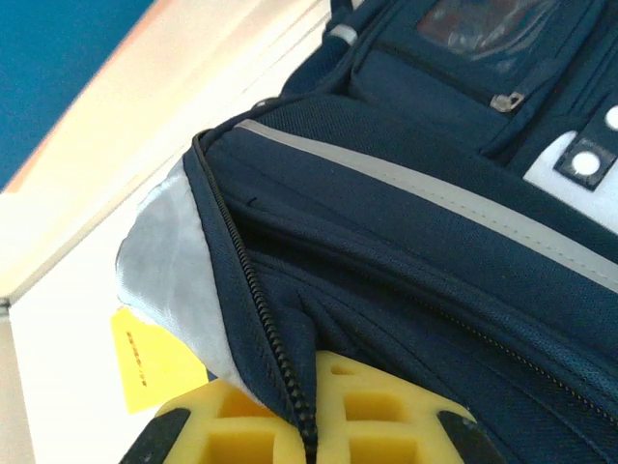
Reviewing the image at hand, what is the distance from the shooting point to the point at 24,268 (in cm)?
70.6

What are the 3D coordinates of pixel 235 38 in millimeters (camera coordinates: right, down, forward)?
(-83, -224, 437)

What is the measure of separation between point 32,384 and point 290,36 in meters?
0.746

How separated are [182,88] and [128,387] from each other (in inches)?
16.19

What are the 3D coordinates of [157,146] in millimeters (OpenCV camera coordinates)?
(-213, -122, 540)

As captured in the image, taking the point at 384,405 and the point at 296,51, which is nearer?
the point at 384,405

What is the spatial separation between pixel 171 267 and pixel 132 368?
508 mm

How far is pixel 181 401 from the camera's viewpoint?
66 mm

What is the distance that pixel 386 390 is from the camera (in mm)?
71

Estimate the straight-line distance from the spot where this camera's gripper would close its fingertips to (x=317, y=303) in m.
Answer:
0.017

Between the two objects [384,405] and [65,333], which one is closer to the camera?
[384,405]

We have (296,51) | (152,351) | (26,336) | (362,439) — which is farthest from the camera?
(26,336)

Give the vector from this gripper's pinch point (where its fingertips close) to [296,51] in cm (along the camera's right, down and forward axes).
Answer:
(-1.3, -24.1, 34.1)

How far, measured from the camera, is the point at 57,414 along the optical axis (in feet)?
2.109

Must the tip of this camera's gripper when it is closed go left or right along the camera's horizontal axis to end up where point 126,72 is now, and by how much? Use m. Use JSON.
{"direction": "left", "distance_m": 0.203}

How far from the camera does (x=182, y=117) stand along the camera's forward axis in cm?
51.1

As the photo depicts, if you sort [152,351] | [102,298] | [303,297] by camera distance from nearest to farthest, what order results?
1. [303,297]
2. [152,351]
3. [102,298]

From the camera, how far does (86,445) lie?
1.953ft

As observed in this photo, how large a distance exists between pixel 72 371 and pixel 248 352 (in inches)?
27.71

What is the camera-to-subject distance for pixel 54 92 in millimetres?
407

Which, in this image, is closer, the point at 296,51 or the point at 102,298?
the point at 296,51

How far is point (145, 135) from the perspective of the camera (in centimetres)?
52.1

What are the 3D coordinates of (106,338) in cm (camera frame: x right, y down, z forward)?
(-31.0, 16.5, 58.2)

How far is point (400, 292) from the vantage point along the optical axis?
0.354 ft

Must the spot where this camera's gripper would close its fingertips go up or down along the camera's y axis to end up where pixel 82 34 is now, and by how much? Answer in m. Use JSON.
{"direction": "up", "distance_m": 0.225}

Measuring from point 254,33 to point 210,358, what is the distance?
44.9 cm

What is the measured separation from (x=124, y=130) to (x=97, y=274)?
24.6cm
